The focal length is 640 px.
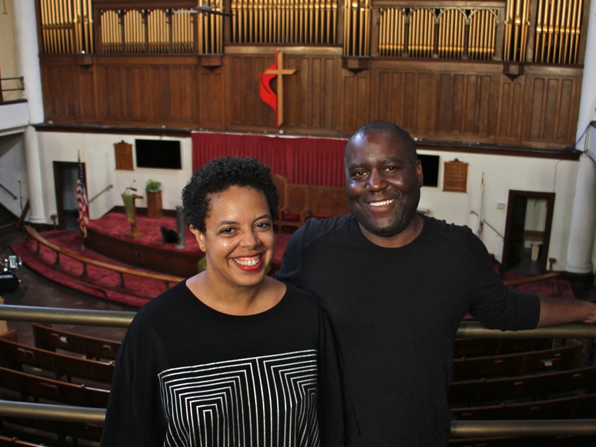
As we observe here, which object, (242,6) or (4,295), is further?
(242,6)

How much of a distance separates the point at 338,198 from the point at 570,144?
4369 mm

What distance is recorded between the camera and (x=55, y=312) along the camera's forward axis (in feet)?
5.35

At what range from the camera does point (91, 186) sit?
1454 cm

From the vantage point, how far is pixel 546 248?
38.5 ft

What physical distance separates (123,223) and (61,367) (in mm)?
7050

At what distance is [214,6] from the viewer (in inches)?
493

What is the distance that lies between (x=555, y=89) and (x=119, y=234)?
849 cm

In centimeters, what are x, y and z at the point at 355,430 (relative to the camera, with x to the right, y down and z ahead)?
(16, 57, 176)

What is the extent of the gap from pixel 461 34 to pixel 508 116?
170 cm

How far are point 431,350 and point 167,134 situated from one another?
12530 mm

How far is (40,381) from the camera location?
580 cm

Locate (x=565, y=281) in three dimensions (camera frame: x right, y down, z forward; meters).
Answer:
(4.85, 1.06, 11.44)

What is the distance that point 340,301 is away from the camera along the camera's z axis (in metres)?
1.76

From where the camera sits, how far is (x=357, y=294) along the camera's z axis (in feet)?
5.83

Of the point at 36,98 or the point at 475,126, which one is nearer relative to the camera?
the point at 475,126

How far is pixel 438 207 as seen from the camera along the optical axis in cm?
1214

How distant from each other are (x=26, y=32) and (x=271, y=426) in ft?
46.9

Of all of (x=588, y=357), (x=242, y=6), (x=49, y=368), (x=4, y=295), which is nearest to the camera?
(x=49, y=368)

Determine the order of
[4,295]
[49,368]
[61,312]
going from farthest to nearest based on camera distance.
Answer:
[4,295], [49,368], [61,312]

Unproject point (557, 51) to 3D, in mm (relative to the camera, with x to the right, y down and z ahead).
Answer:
(4570, -3016, 11111)

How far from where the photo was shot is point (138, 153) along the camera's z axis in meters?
13.9

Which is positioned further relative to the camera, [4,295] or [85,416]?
[4,295]
